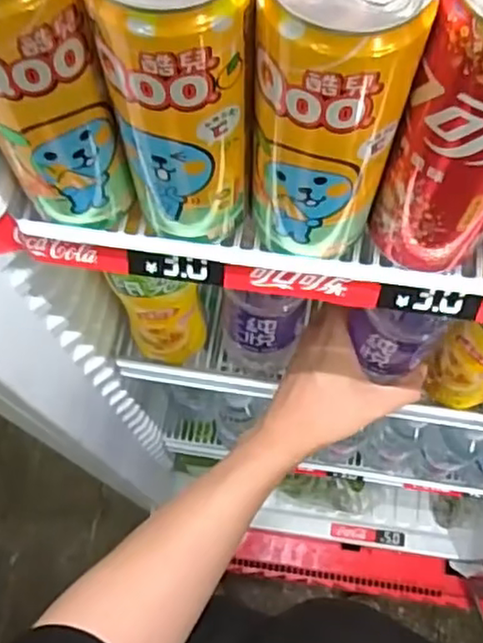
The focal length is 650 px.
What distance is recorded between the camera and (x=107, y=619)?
15.59 inches

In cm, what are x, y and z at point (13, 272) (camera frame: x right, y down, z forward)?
(-12.9, -2.8, 37.1)

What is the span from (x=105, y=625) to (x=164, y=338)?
21.1 cm

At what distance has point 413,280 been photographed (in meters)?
0.322

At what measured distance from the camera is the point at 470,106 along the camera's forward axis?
21.8 centimetres

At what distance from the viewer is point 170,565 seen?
0.426m

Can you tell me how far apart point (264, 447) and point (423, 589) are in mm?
866

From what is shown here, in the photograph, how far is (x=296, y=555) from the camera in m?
1.237

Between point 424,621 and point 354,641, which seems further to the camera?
point 424,621

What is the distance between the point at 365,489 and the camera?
1016 mm

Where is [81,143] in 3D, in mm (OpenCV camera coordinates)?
(-66, -73, 270)

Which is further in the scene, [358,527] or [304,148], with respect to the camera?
[358,527]

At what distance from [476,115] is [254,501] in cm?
32.6

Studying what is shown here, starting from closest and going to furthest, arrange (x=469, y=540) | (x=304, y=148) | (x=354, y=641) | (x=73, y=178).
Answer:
(x=304, y=148) < (x=73, y=178) < (x=354, y=641) < (x=469, y=540)

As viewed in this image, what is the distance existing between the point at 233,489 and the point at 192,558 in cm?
5.5

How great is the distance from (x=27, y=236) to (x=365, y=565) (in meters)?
1.074

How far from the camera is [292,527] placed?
45.78 inches

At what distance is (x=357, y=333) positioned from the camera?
47.7 cm

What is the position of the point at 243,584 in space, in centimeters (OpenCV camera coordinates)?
(0.4, 58.2, 143.2)

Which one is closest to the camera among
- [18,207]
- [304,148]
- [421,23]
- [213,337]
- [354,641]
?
[421,23]

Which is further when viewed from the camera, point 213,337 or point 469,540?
point 469,540

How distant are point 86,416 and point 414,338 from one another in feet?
0.957

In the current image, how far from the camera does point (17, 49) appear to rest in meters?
0.216
